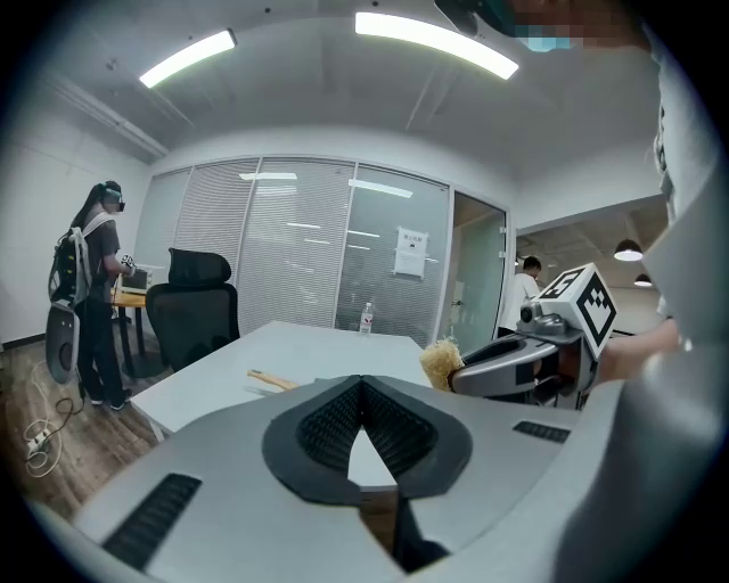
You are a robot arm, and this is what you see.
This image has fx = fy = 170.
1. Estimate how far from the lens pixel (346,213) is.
Maybe 1.46 metres.
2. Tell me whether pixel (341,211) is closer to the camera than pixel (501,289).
yes
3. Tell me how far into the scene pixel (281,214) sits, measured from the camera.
Close to 1.39 metres.
